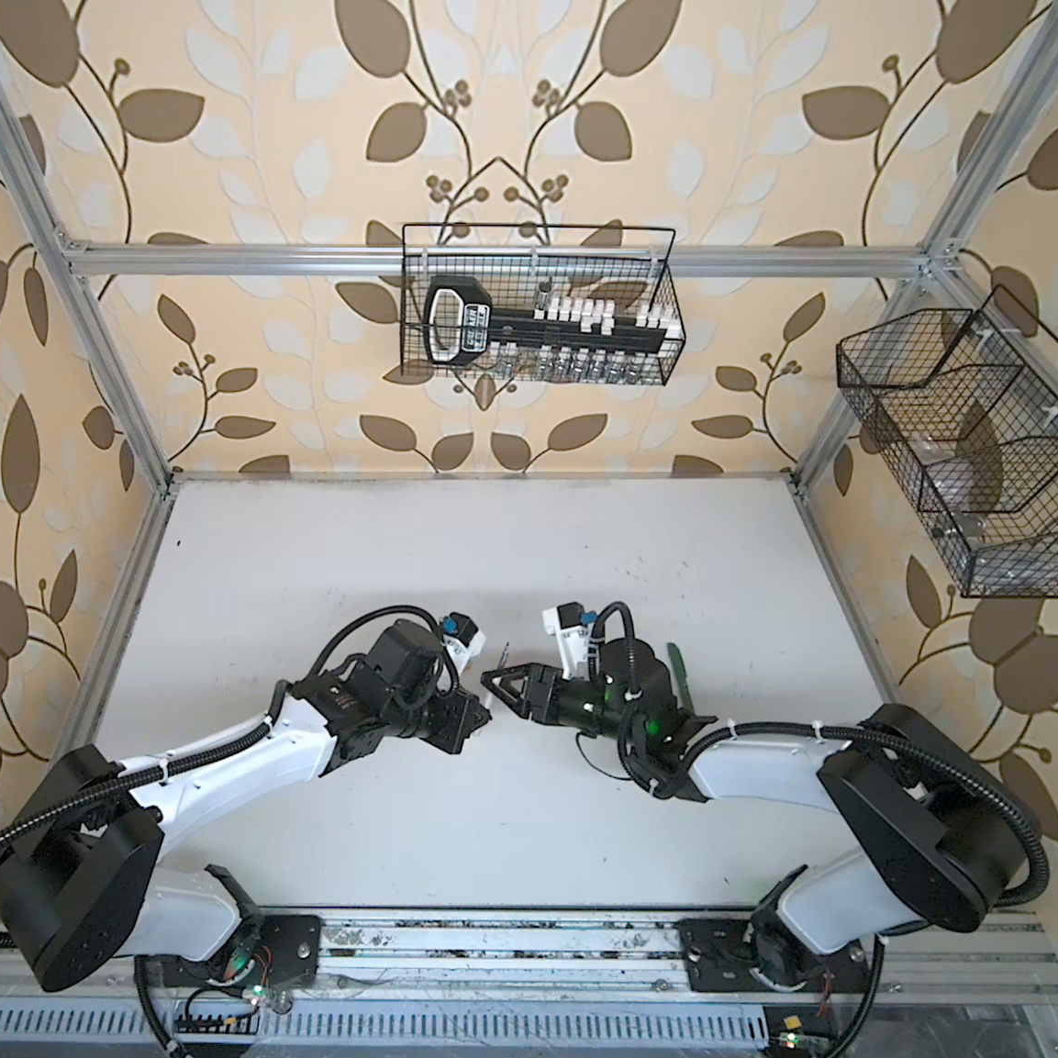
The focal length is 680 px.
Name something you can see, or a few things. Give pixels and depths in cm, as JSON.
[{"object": "aluminium base rail", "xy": [389, 979], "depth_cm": 73.8}, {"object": "black tool in basket", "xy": [462, 327], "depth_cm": 85.3}]
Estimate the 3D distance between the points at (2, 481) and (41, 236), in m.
0.335
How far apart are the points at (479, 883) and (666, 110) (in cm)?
94.4
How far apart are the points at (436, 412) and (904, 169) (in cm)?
70.5
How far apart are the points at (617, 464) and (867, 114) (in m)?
0.597
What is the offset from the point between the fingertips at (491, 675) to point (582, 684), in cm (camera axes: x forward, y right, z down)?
-7.4, 9.9, -0.4
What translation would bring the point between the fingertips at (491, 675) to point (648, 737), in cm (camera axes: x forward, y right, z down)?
-15.6, 15.0, 3.3
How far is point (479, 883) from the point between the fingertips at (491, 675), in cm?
24.2
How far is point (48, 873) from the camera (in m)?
0.445
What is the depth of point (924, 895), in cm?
45.6
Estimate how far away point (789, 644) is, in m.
1.003
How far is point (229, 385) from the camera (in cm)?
111.7
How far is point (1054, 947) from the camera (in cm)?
75.6
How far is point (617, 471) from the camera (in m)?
1.248
